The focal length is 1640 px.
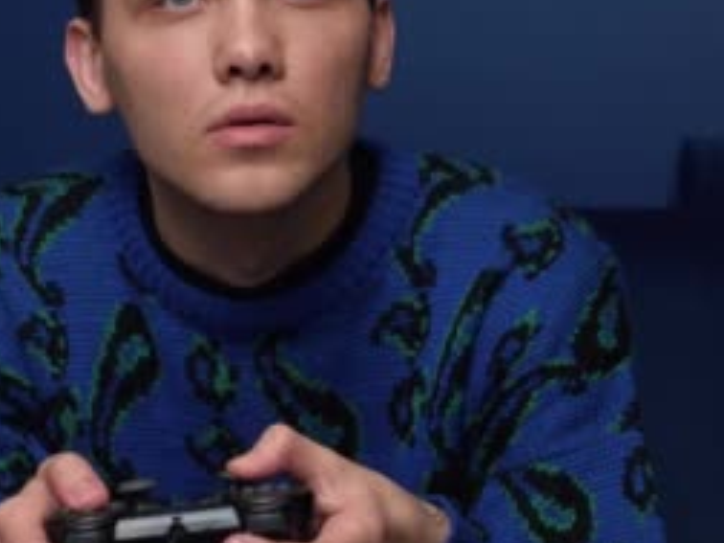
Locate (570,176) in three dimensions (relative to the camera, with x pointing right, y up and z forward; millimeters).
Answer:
(315, 145, 2519)

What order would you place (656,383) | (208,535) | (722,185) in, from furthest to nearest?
1. (722,185)
2. (656,383)
3. (208,535)

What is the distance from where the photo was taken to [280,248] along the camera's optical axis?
1.11 meters

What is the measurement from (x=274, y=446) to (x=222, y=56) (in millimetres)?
335

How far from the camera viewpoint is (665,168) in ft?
8.22

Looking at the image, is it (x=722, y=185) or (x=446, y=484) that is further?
(x=722, y=185)

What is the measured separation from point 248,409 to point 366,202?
166 millimetres

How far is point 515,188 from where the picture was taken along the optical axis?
3.87ft

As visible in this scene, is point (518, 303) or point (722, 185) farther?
point (722, 185)

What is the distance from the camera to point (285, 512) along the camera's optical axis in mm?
738

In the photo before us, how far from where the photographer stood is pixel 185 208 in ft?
3.61

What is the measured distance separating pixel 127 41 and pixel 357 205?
21cm

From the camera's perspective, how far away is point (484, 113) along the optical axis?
2480 millimetres

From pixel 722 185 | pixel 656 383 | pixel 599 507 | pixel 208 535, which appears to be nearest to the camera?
pixel 208 535

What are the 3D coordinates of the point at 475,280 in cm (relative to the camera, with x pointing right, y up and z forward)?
(8, -1, 112)

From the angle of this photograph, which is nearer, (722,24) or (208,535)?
(208,535)

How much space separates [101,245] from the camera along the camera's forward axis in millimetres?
1147

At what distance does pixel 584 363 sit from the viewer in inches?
42.7

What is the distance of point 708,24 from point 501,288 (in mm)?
1434

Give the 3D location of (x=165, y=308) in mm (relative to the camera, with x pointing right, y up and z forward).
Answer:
(-135, -26, 1117)

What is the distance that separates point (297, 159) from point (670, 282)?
609 millimetres

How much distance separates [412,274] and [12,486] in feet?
1.01

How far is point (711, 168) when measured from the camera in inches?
89.4
